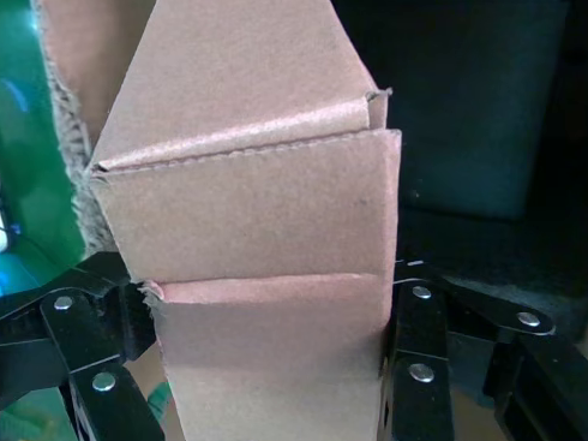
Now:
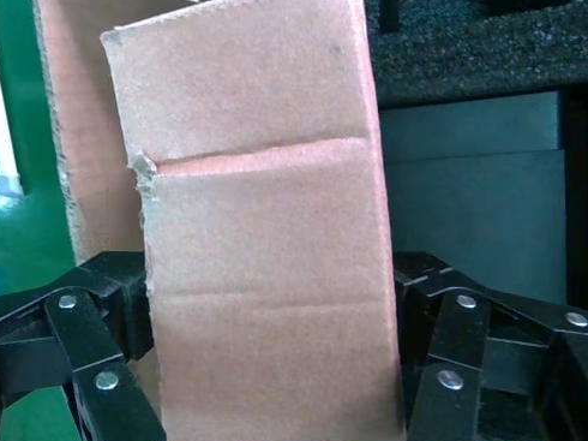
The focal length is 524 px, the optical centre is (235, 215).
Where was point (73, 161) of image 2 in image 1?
out of view
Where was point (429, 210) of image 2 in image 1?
[417, 56]
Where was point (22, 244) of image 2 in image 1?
hidden
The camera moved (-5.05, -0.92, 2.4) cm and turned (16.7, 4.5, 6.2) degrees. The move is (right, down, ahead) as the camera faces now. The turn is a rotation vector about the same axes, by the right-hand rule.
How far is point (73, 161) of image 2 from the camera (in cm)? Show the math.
In image 1: out of view, so can't triangulate
Depth by eye: about 24.0 cm
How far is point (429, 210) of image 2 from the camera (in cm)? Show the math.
In image 1: (417, 56)
Lens distortion: small
Without the rotation = (417, 56) rotated by (-16.7, -4.5, -6.2) degrees = (356, 200)
Shift in x = 356 - 429 = -73 px
Pixels from centre = 356 - 235 = 121 px
Depth = (focal length * move right - pixels from centre * move ahead) / shift = (524 * (-5.05) - 121 * 2.4) / (-73) = (-2646.2 - 290.4) / (-73) = -2936.6 / (-73) = 40.2 cm
